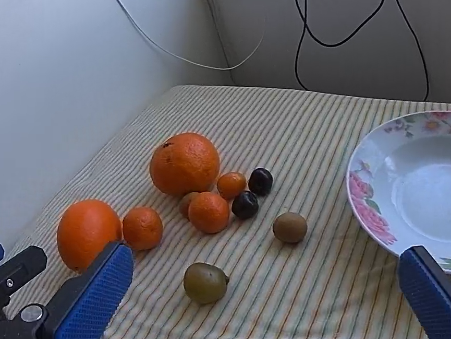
Input: Robot gripper fingers open to 42 mm: is the fruit group at pixel (184,165) too wide to fit between them? Answer yes or no.
Output: yes
Input: Direction check: does moving the flowered glossy plate at pixel (450,184) to the fruit group at pixel (184,165) mean going left or right in the image?
Output: left
